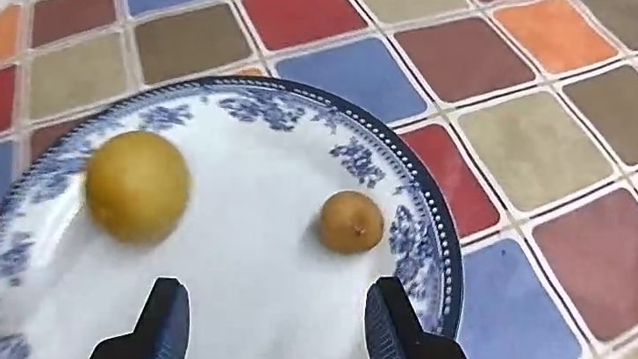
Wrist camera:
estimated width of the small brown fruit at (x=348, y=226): 2.7 cm
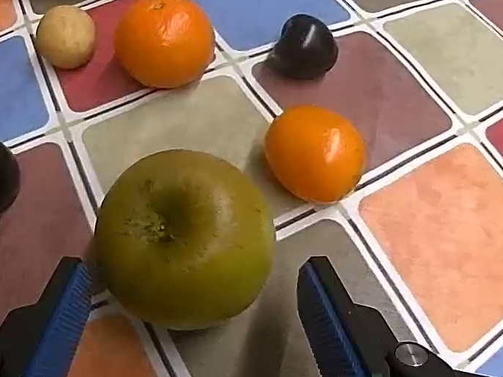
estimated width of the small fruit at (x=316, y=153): 3.4 cm
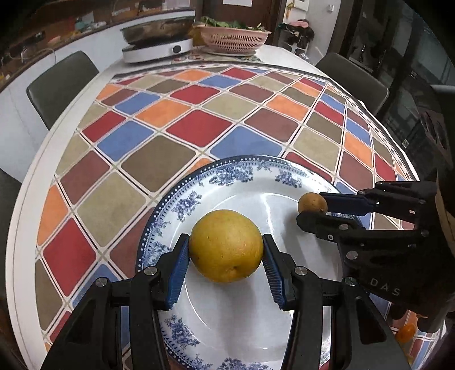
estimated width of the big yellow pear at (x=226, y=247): 4.6 cm
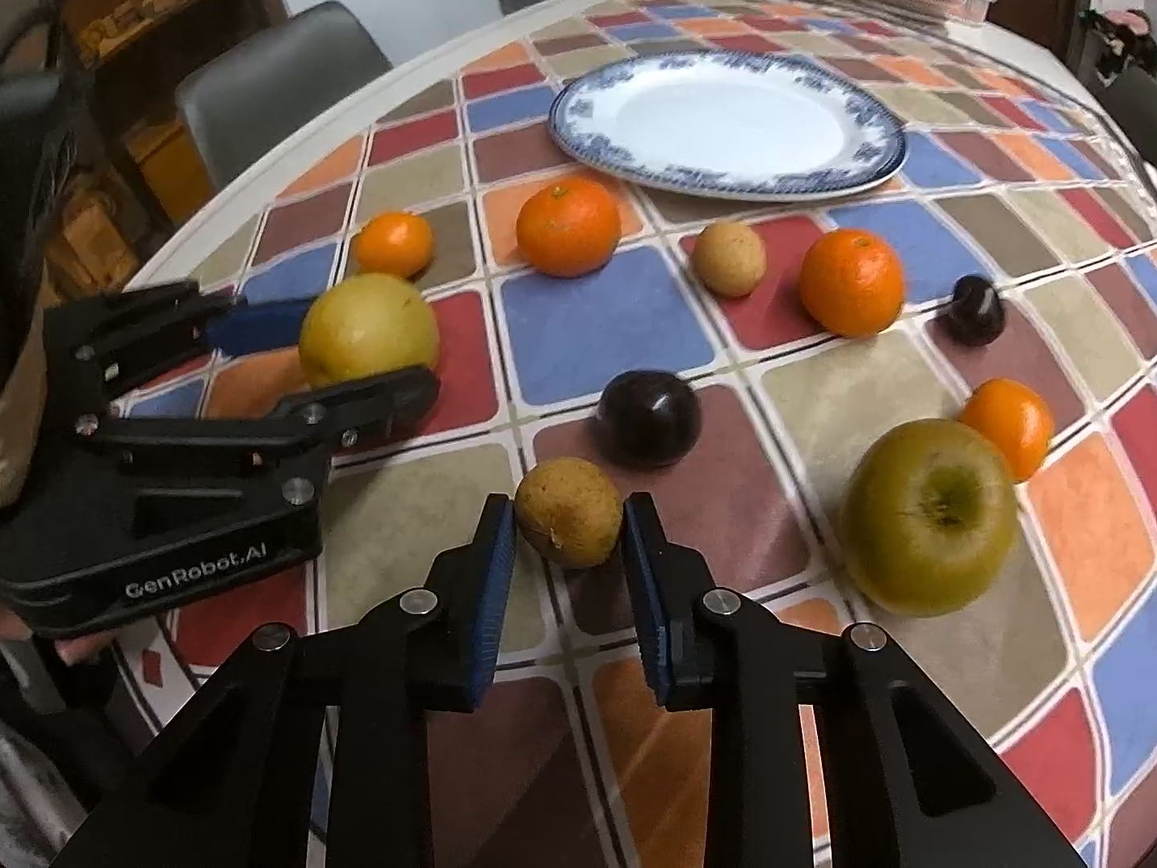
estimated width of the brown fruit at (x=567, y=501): 2.5 cm
